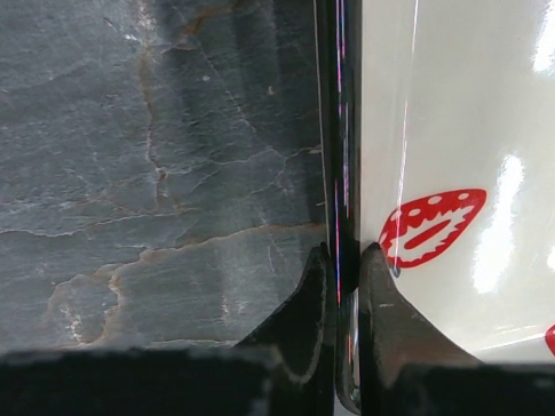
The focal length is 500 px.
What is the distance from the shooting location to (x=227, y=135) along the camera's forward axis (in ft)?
0.420

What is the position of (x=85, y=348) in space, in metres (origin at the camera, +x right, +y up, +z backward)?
(-0.067, -0.050, -0.189)

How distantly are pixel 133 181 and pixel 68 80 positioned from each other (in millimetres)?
30

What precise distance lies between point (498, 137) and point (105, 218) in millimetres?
111

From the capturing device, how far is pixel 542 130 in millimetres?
134

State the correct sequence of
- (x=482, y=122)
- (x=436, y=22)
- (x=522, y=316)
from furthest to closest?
(x=522, y=316) > (x=482, y=122) > (x=436, y=22)

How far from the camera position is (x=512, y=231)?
0.161 m

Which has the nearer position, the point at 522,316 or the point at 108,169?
the point at 108,169

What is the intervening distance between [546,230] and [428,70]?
84mm

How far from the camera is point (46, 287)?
0.523 ft

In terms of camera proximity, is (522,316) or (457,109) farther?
(522,316)

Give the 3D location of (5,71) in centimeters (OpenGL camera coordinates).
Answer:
(-5.6, 2.9, -11.2)

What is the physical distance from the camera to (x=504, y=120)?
0.130m

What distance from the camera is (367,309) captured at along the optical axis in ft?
0.315

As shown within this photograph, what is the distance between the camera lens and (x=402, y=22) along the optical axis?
0.358 feet

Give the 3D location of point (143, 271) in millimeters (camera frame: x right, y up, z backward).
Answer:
(-40, -19, -159)

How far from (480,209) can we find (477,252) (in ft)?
0.067

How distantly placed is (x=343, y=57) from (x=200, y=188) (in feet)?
0.173

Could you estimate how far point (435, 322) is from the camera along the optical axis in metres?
0.190

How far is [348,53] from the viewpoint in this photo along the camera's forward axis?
111 mm

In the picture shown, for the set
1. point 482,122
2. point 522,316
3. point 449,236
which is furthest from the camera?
point 522,316

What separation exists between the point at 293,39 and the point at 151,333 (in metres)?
0.117

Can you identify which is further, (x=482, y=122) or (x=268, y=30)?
(x=482, y=122)
